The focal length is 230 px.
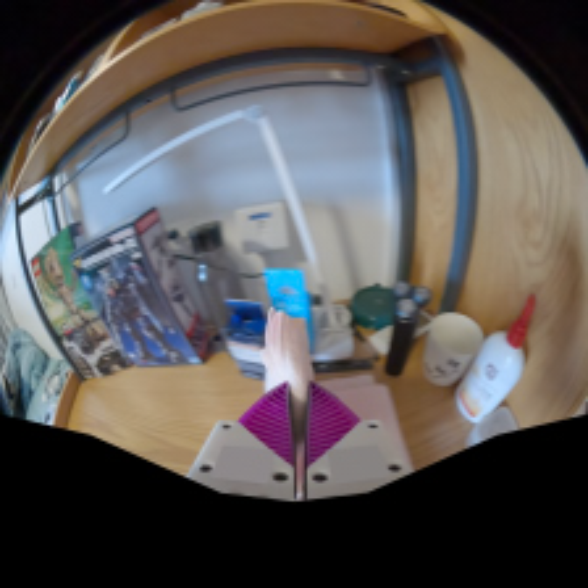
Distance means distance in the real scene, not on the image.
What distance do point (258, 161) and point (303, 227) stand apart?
19.6 centimetres

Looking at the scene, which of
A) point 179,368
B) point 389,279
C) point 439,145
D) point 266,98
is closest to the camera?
point 439,145

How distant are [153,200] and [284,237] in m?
0.304

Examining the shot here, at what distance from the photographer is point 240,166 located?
0.392 metres

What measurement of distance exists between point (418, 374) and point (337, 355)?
5.96 inches

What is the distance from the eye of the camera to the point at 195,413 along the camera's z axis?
33.1 cm

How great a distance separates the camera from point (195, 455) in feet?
0.855

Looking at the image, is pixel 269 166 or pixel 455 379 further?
pixel 269 166

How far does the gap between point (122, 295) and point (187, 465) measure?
0.300 meters

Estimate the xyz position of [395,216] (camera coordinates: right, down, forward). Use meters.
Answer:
(0.224, -0.171, 0.459)

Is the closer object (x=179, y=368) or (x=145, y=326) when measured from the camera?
(x=145, y=326)

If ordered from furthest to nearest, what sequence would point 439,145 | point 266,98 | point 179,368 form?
point 179,368, point 266,98, point 439,145

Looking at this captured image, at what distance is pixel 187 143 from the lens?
34.7 cm

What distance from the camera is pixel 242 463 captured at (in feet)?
0.224

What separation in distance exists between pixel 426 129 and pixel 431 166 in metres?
0.075

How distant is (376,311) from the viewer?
0.439m

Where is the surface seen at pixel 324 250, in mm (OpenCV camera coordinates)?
(66, -95, 504)

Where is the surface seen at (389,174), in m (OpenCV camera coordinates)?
(0.204, -0.254, 0.414)

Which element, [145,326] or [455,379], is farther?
[145,326]

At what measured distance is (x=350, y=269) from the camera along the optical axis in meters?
0.534

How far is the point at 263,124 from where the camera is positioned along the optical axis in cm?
23.5

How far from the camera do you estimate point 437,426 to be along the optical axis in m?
0.246

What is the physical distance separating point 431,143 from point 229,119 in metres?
0.340
